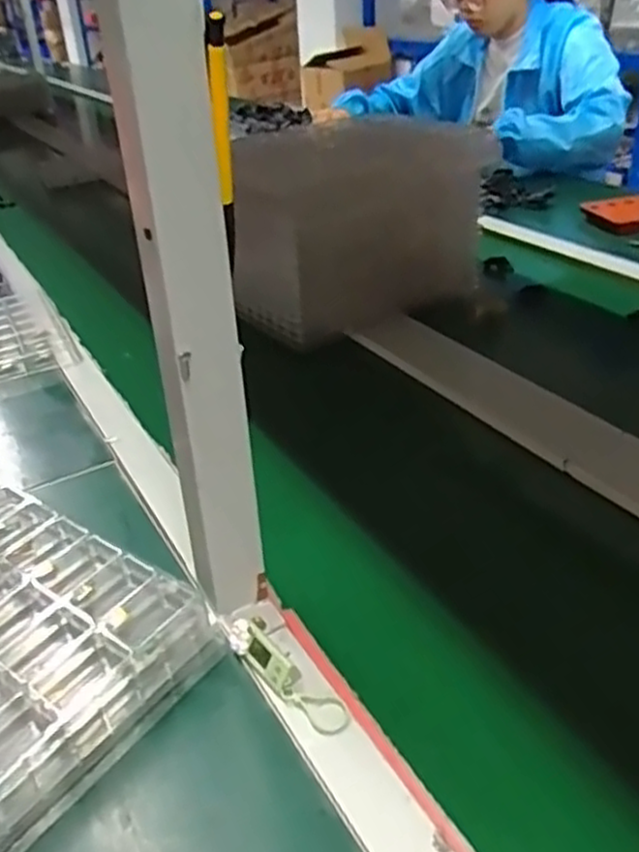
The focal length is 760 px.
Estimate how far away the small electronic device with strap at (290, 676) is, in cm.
49.5
